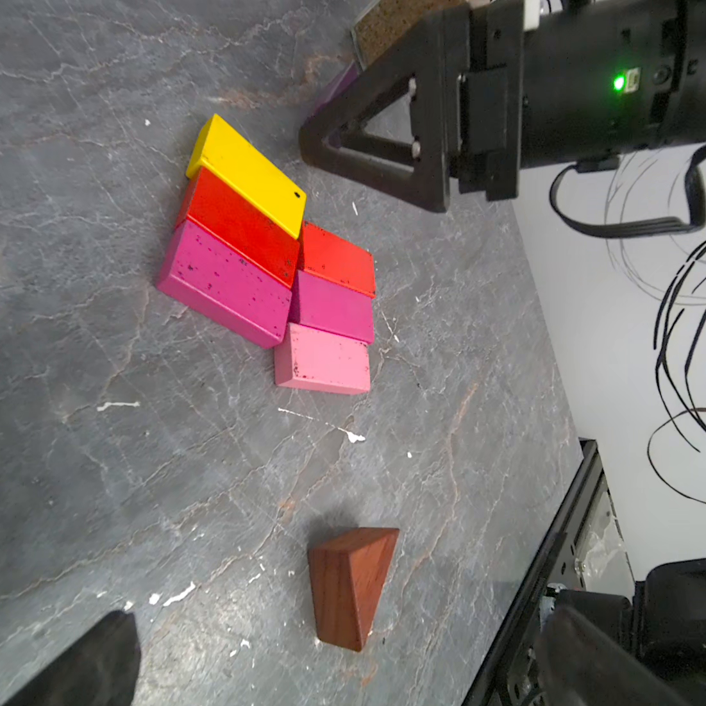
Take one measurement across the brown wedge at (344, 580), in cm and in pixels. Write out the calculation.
Physical size ~ 3.7 cm
Opposite edges: (309, 570), (382, 592)
Size in pixels = sqrt((382 - 309)**2 + (592 - 570)**2) = 76 px
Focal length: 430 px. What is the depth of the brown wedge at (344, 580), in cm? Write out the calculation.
Distance from the camera = focal length * physical size / size in pixels = 430 * 3.7 / 76 = 20.9 cm
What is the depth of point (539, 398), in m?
0.49
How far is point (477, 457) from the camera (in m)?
0.36
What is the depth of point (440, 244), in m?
0.39
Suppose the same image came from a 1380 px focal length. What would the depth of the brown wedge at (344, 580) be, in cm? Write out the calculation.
Distance from the camera = focal length * physical size / size in pixels = 1380 * 3.7 / 76 = 67.2 cm
